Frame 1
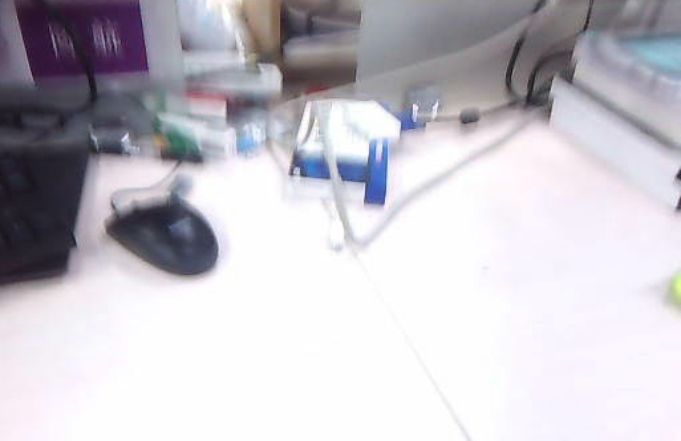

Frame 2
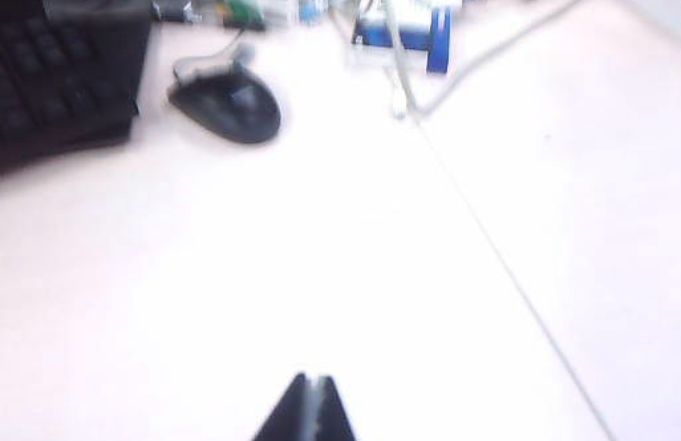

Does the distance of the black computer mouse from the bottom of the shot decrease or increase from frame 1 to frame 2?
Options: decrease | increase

increase

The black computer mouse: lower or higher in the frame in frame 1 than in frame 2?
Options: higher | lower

lower

